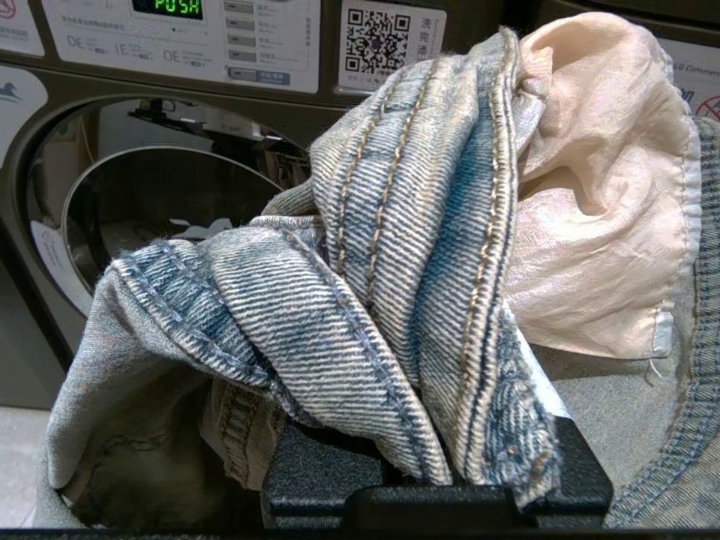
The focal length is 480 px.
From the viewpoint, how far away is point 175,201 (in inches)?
26.05

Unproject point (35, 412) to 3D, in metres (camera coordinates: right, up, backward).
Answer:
(-0.780, -0.342, -1.158)

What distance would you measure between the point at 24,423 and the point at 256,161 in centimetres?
98.9

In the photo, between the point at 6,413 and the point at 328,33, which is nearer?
the point at 328,33

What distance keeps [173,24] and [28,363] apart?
86.9 centimetres

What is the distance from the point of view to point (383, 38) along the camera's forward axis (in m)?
0.476

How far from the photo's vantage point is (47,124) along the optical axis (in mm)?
589

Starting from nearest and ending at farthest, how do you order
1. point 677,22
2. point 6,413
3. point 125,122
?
point 677,22, point 125,122, point 6,413

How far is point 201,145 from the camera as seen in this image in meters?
0.589

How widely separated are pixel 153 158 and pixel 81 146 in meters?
0.090

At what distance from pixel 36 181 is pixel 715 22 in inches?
31.18

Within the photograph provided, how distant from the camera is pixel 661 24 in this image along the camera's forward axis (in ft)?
1.344

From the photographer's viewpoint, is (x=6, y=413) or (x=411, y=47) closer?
(x=411, y=47)

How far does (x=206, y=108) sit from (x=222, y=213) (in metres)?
0.162

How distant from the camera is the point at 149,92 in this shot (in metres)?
0.536

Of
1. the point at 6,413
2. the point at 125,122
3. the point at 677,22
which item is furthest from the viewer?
the point at 6,413

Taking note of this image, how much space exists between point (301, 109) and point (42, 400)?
100.6cm

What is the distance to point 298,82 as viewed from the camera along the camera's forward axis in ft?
1.670

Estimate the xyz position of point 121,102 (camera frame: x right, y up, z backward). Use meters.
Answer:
(-0.274, 0.192, -0.554)

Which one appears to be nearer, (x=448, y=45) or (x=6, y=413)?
(x=448, y=45)

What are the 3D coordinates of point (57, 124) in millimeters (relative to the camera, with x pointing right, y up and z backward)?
(-369, 177, -589)

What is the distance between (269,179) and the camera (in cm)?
61.6

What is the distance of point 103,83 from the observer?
0.534m
